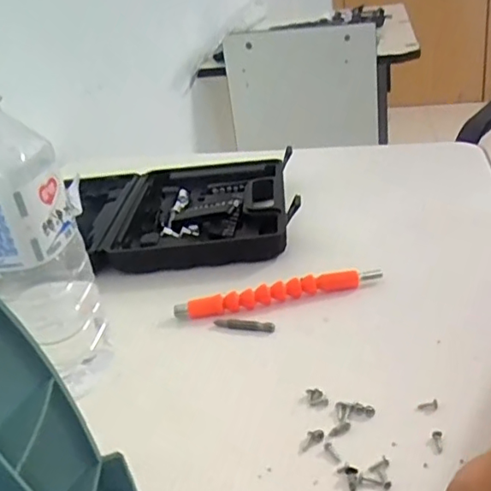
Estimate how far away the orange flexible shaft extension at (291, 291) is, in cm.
46.6
